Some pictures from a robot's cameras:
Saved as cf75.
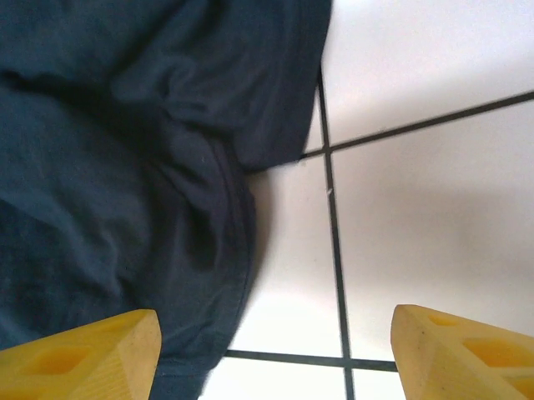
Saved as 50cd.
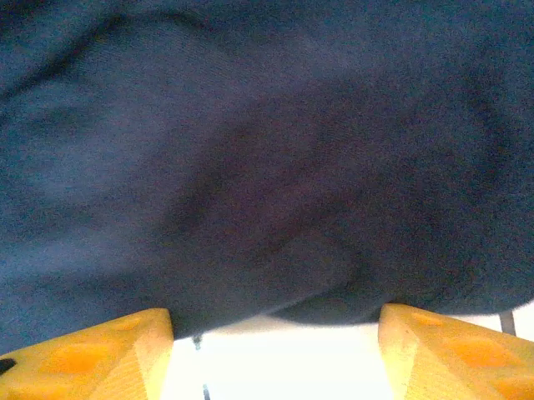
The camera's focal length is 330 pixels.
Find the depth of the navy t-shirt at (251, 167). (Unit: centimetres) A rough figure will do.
about 10cm
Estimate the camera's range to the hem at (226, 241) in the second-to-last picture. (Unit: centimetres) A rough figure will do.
about 18cm
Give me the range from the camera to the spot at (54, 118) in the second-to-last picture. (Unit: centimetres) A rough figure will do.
about 19cm
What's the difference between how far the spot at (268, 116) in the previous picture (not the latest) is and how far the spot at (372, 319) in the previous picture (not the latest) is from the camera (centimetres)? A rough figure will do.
about 4cm
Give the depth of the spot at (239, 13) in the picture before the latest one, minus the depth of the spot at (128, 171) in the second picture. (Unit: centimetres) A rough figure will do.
10cm
